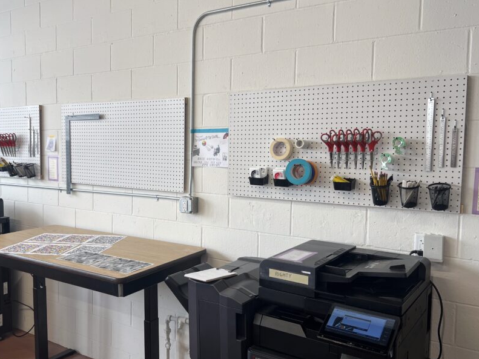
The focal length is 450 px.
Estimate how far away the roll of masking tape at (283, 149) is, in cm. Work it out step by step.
Edge pixels: (269, 148), (293, 148)
Actual span parallel to the image plane: about 11.8 cm
Span in pixels = 293 - 269 = 24 px
Depth = focal length * actual span / span in pixels = 450 * 11.8 / 24 = 221.2 cm
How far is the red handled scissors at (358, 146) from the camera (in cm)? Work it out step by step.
Edge pixels: (357, 128), (355, 168)
Actual span parallel to the image plane: about 17.5 cm
Span in pixels = sqrt((357 - 355)^2 + (168 - 128)^2) = 40 px
Depth = focal length * actual span / span in pixels = 450 * 17.5 / 40 = 196.9 cm
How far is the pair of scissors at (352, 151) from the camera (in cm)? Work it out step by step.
Edge pixels: (348, 129), (356, 168)
Actual span parallel to the image plane: about 17.6 cm
Span in pixels = sqrt((356 - 348)^2 + (168 - 129)^2) = 40 px
Depth = focal length * actual span / span in pixels = 450 * 17.6 / 40 = 198.0 cm
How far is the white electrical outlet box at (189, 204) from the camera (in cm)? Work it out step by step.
Edge pixels: (178, 204), (198, 204)
Actual span parallel to the image plane: about 11.2 cm
Span in pixels = 198 - 178 = 20 px
Depth = focal length * actual span / span in pixels = 450 * 11.2 / 20 = 252.0 cm
